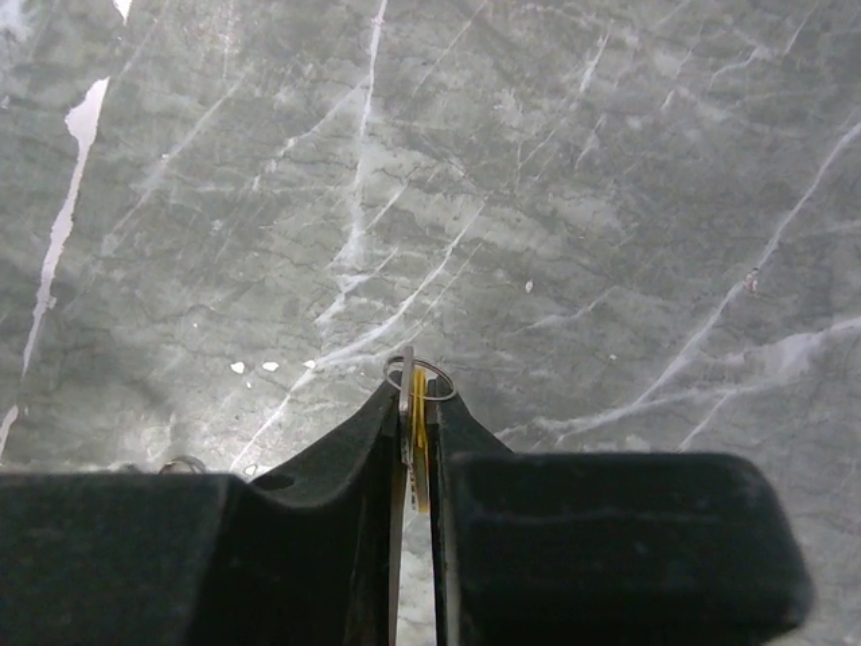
Query: What's the camera depth reading for the yellowish-tan key near (420, 404) (centimeters)? Roughly is fine. Return JSON.
Result: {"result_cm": 12}
